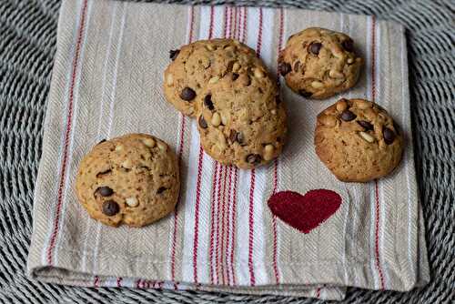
**depth from camera for the red embroidered heart at x=304, y=207
Tell me briefly.**
The depth is 0.57 meters.

**I need to know if the surface at x=227, y=131 is closer than 0.7 meters to the camera.**
Yes.

**Given 0.3 meters, is the surface at x=111, y=172 nearer the camera than that?**
No.

**how far is it the red embroidered heart at x=304, y=207 to the surface at x=176, y=106
Tell me briefly.**
Estimated: 0.11 meters.

**Depth of the surface at x=176, y=106 from the viewer? Tell me briefly.**
I'd say 0.58 meters.

**Is the surface at x=392, y=103 less than 0.5 meters from the camera?**
No.

